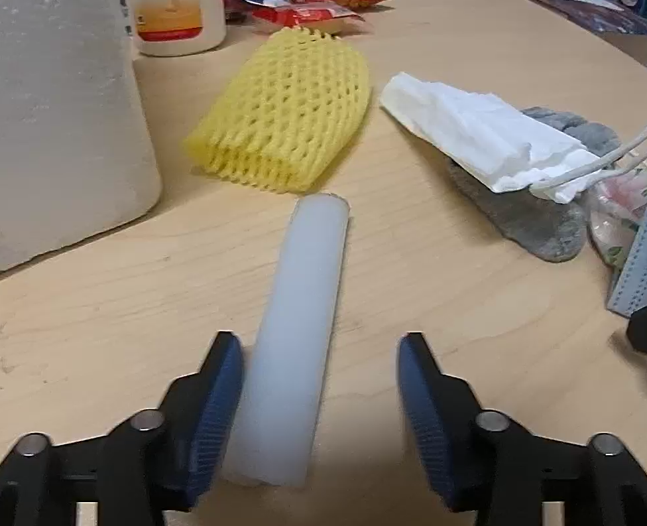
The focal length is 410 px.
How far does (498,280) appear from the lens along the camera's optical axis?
0.491 feet

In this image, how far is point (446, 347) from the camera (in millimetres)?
132

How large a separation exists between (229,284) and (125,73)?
0.084m

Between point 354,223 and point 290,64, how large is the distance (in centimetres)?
9.6

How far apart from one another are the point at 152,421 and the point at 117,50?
0.113m

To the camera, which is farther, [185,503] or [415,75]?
[415,75]

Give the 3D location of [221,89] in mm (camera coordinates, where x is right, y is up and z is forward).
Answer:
(-65, 110, 238)

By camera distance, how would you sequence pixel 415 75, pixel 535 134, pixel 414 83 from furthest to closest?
pixel 415 75 > pixel 414 83 > pixel 535 134

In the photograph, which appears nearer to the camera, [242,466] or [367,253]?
[242,466]

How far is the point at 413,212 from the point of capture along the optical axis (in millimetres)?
172

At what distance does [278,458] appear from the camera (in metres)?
0.102

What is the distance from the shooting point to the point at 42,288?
0.139 metres

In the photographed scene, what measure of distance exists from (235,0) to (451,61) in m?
0.192

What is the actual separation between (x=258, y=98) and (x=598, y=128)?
20.0 centimetres

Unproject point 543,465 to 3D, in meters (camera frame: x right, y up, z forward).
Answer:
(0.045, -0.042, 0.067)

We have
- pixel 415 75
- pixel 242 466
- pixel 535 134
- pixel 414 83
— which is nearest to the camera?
pixel 242 466

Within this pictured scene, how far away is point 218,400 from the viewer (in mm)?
93

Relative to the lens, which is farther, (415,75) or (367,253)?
(415,75)

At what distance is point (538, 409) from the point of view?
11.6 cm

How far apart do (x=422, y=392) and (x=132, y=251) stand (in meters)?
0.123

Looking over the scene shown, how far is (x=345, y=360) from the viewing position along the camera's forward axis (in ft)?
0.422

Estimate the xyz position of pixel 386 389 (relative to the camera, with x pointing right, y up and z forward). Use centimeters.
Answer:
(2.0, -3.9, 12.3)

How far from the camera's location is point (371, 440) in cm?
11.2
